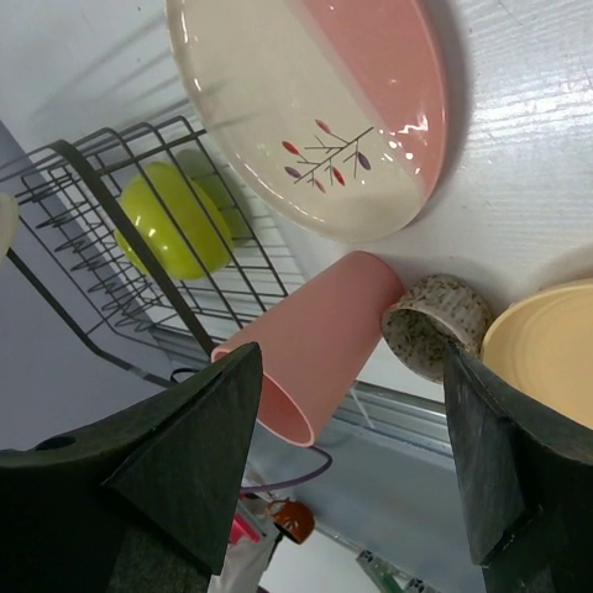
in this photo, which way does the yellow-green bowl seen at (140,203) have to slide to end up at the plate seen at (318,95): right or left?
right
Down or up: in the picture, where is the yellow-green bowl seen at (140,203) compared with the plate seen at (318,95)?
down
